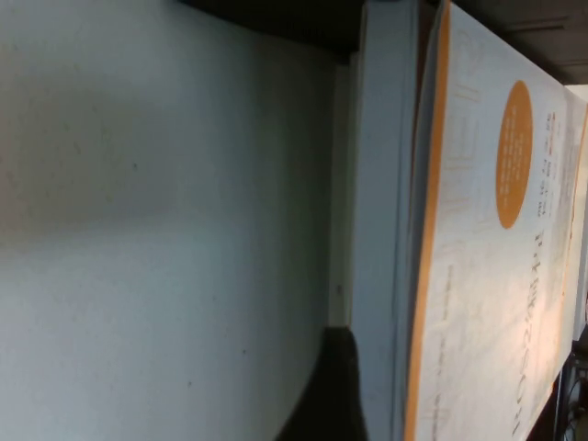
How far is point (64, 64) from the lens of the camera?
0.436ft

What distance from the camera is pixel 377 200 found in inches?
6.04

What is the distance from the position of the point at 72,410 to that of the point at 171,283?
4.3 centimetres

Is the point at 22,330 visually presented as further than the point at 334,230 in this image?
No

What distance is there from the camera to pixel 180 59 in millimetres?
163

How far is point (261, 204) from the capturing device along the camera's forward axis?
200 millimetres

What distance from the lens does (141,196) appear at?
153mm

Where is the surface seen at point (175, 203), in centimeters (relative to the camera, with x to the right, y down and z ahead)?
(-3.4, -0.7, 16.4)

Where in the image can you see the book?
(478, 321)

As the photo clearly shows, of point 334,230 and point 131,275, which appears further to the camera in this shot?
point 334,230

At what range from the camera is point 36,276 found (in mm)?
128

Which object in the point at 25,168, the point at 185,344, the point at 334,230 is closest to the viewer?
the point at 25,168

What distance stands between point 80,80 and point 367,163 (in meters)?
0.077

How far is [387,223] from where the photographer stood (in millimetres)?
152

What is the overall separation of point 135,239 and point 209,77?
57mm

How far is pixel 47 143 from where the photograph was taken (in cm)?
12.9

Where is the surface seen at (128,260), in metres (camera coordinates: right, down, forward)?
(-0.044, 0.009, 0.150)

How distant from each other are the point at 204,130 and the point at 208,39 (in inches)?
1.10
